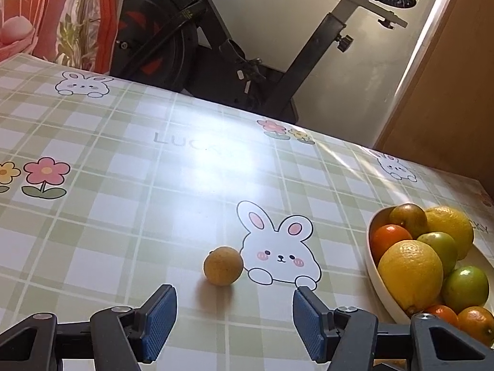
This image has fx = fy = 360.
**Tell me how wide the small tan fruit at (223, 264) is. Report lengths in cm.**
Maybe 2.7 centimetres.

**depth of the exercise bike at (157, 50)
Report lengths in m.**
Approximately 1.097 metres.

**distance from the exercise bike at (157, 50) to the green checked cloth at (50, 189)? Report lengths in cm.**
My estimate is 99.2 centimetres.

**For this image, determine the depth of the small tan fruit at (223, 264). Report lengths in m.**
The small tan fruit at (223, 264) sits about 0.228 metres away.

